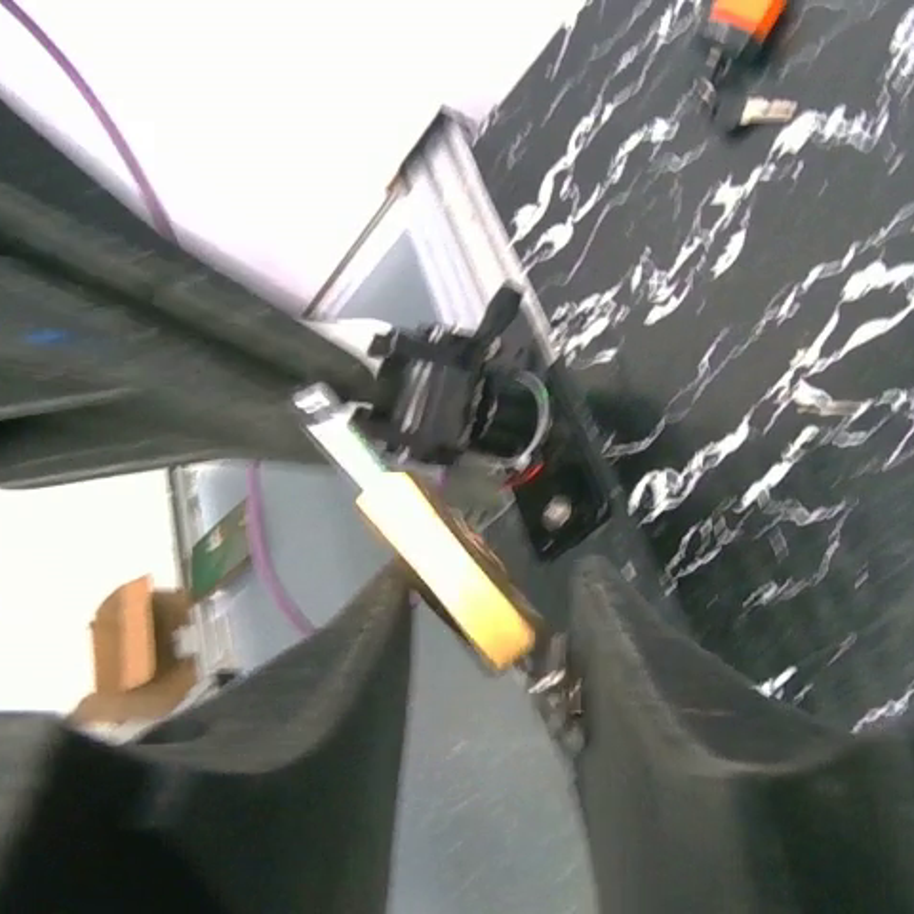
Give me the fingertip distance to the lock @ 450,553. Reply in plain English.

The lock @ 450,553 is 26 mm away.

